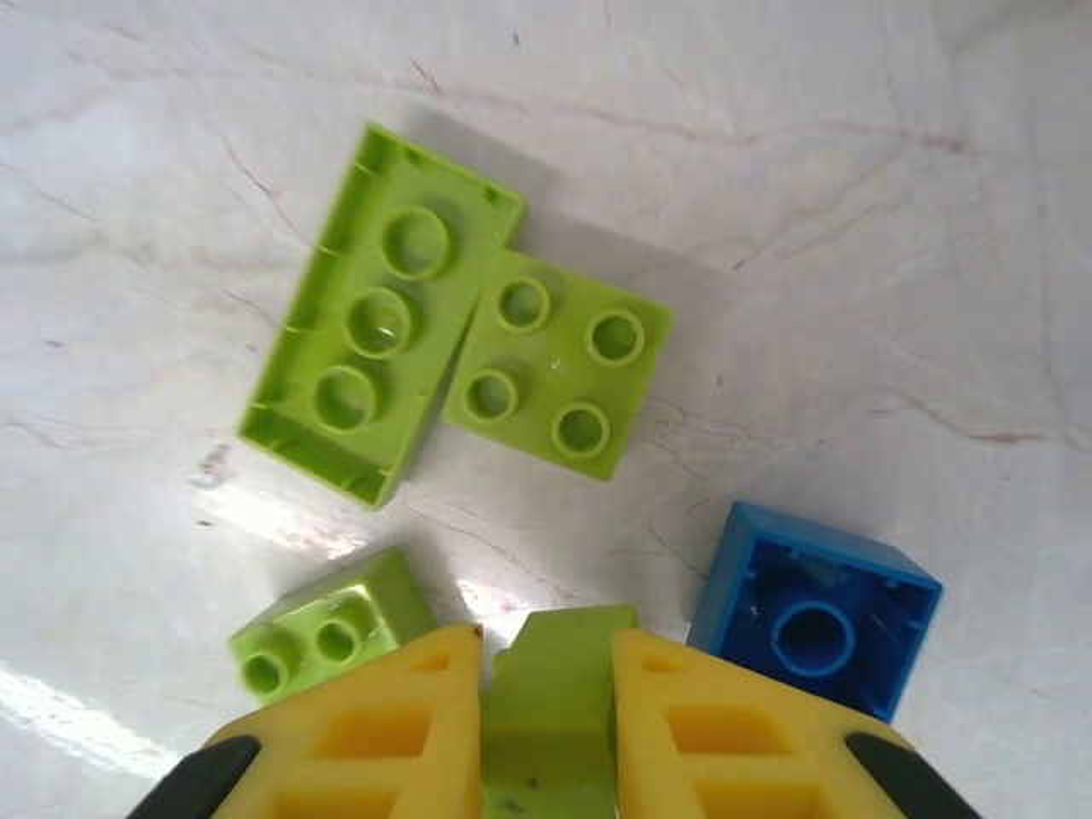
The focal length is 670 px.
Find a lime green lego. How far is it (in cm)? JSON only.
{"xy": [365, 609], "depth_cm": 12.4}
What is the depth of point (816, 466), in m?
0.129
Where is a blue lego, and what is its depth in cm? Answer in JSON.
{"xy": [824, 609], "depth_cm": 11.1}
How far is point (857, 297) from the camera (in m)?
0.124
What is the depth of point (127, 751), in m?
0.155
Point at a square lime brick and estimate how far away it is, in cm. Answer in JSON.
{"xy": [558, 354], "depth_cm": 11.2}
